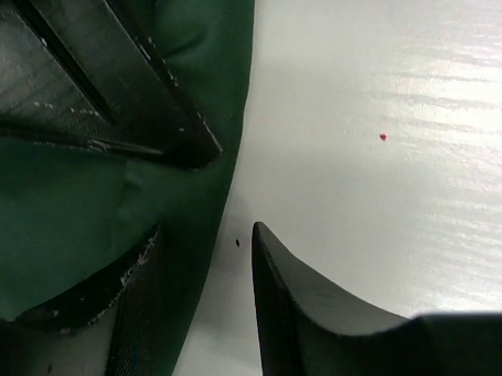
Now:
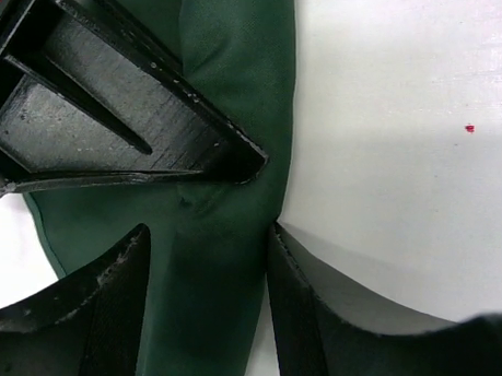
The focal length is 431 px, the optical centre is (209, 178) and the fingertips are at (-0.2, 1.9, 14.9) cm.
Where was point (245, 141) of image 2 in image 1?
[208, 133]
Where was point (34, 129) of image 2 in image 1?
out of view
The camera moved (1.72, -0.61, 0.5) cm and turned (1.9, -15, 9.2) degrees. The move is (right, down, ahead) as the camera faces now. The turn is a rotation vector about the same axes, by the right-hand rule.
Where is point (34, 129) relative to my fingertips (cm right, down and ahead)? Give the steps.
Match in image 1: out of view, so can't triangulate
Estimated depth ≈ 13.1 cm
Right of the camera = (x - centre x) · depth / focal length = (34 - 209) · 13.1 / 431 = -5.3 cm
Down from the camera = (y - centre y) · depth / focal length = (129 - 178) · 13.1 / 431 = -1.5 cm
Offset = (right, down, depth) - fingertips = (-5.3, -1.5, 13.1) - (-0.2, 1.9, 14.9) = (-5.1, -3.4, -1.8) cm
Would closing now pinch that exact spot? no
